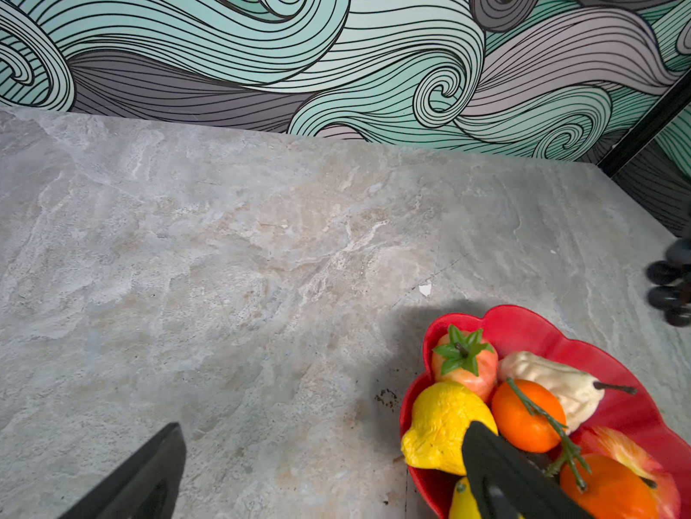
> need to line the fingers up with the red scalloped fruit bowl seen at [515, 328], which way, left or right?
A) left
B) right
B
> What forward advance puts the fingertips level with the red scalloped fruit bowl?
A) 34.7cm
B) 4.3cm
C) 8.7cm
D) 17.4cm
D
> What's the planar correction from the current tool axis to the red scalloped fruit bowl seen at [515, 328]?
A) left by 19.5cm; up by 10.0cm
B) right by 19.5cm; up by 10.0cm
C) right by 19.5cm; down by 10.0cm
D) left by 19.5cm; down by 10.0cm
C
